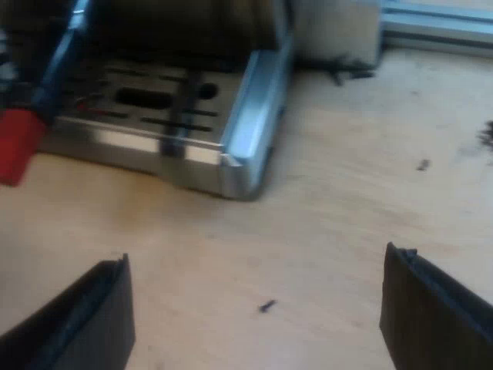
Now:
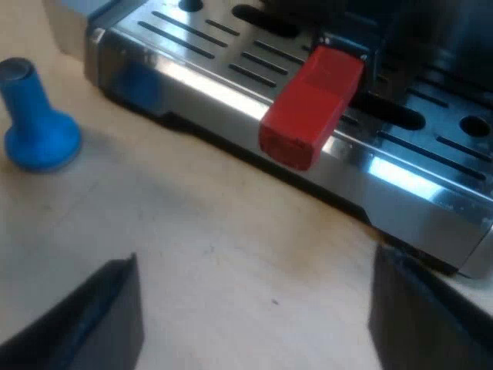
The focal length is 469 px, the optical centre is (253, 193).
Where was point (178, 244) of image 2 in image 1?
[48, 233]
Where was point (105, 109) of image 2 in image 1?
out of view
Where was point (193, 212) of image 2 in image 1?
[56, 208]
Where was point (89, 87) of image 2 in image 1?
out of view
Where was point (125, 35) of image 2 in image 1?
out of view
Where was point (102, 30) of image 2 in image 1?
out of view
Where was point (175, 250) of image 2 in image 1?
[47, 238]
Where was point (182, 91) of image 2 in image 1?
hidden
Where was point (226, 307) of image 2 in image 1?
[85, 265]
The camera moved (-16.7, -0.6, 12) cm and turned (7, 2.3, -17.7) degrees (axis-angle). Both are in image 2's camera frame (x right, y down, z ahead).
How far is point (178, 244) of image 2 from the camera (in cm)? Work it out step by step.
Match in image 1: (48, 233)
Lens distortion: small
Without the rotation = (48, 233) rotated by (-7, -2.3, 17.7) degrees = (12, 222)
Disparity in x = 12 - 178 = -166 px
Pixels from centre = 12 - 253 = -241 px
Depth = (focal length * move right - pixels from centre * move ahead) / disparity = (469 * (-16.7) - (-241) * 12) / (-166) = (-7832.3 - (-2892)) / (-166) = -4940.3 / (-166) = 29.8 cm
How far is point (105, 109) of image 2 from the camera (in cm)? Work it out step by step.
Match in image 1: out of view, so can't triangulate
Estimated depth ~ 37.3 cm
